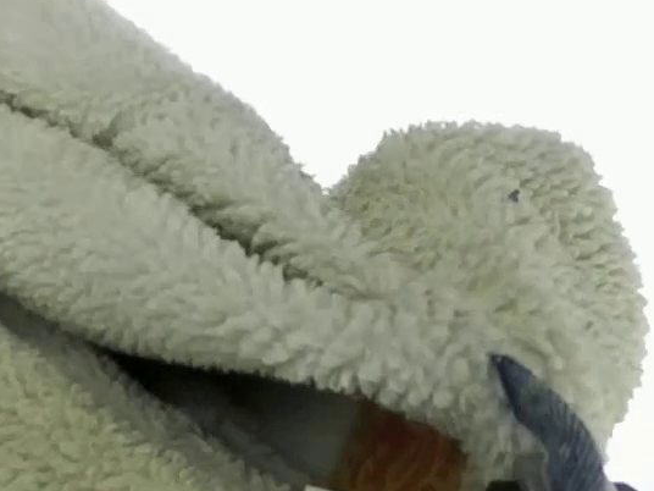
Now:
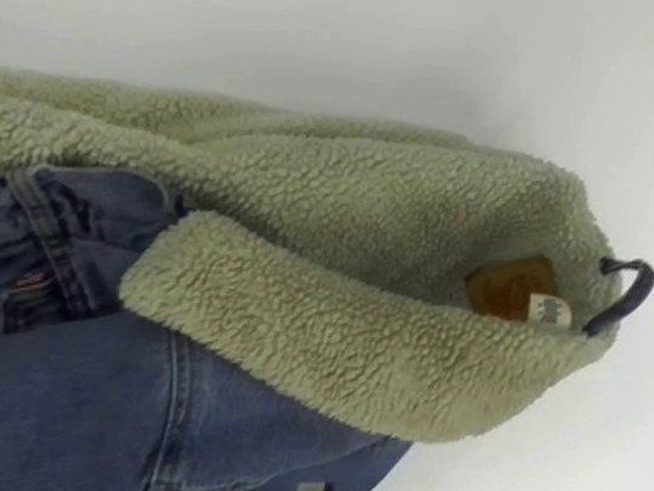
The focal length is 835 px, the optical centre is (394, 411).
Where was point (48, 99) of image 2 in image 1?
out of view
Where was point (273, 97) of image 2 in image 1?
out of view
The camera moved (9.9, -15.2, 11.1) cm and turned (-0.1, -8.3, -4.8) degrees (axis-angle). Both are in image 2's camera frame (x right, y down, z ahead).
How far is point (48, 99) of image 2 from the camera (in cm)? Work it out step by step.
In image 1: out of view, so can't triangulate
Estimated depth ≈ 48.4 cm
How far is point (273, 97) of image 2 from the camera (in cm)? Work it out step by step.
In image 1: out of view, so can't triangulate
Estimated depth ≈ 53.5 cm
